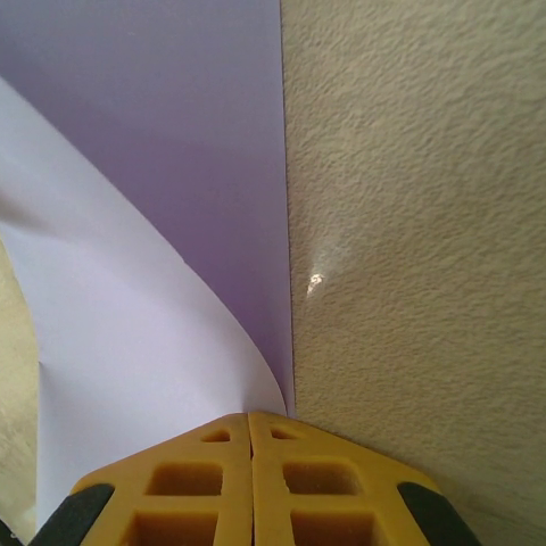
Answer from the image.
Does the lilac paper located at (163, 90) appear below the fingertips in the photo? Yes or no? no
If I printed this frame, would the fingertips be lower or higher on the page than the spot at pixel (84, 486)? higher
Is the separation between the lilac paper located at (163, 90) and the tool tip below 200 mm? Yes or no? yes
